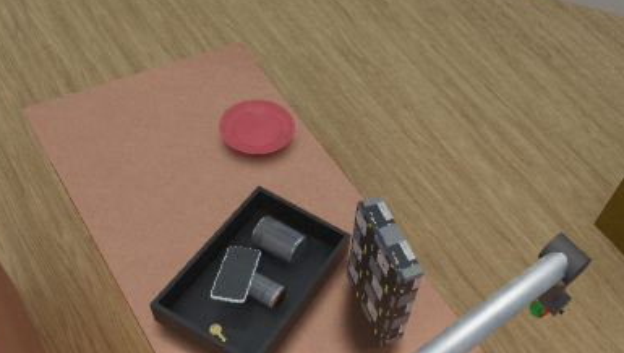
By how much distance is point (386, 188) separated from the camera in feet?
8.896

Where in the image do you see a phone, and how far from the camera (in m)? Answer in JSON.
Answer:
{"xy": [235, 274], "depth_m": 1.510}

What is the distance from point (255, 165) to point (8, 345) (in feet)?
2.213

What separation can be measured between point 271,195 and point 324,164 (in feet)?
0.730

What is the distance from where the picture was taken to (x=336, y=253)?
1.544m

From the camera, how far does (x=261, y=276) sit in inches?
60.31

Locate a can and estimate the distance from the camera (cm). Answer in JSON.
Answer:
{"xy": [279, 240], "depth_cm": 156.6}

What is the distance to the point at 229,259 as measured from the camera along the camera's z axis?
5.058 feet

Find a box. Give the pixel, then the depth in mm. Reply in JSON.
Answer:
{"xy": [383, 271], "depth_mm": 1323}

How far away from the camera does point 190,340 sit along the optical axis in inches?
58.37

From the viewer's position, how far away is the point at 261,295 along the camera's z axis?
59.32 inches

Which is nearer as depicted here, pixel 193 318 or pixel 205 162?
pixel 193 318

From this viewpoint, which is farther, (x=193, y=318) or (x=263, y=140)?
(x=263, y=140)

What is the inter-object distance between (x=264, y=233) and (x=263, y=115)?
0.441 meters

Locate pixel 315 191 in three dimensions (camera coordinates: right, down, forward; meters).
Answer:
(0.011, 0.041, 1.746)

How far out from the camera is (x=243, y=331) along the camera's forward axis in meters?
1.499

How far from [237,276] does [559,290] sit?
0.697 m

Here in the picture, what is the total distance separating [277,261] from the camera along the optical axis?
5.284 feet

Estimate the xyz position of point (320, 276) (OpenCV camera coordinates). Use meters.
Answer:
(0.019, 0.225, 1.506)
